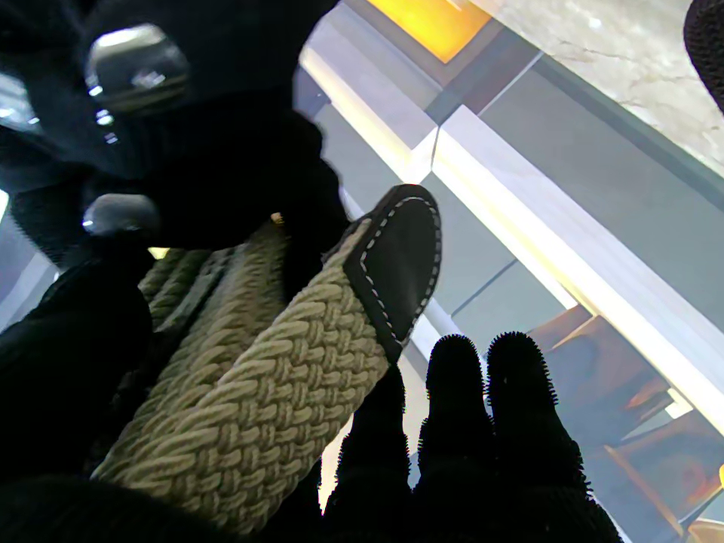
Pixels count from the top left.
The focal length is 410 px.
Operator: Between the point at (457, 324) and the point at (23, 288), what's closest to the camera?
Robot: The point at (457, 324).
Operator: How far off is the point at (608, 265) from whoever took this picture? A rough figure will do.
Robot: 351 mm.
Operator: For this image, determine the depth of the point at (403, 112). A rough figure will do.
Robot: 476 mm.
Operator: Is it the case that the point at (713, 506) lies farther from the camera than the point at (544, 78)? True or false?
Robot: False.
